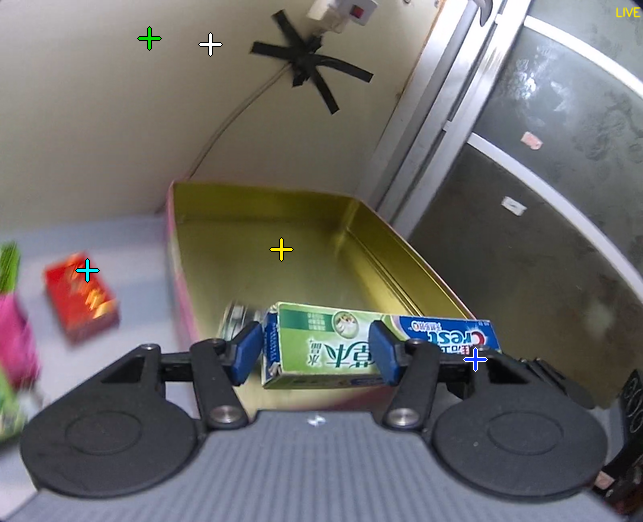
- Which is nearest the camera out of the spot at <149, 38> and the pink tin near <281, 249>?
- The spot at <149, 38>.
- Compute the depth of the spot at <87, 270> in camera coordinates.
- 22.8 centimeters.
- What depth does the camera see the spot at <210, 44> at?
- 26.5 centimeters.
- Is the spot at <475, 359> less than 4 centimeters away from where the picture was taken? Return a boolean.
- False
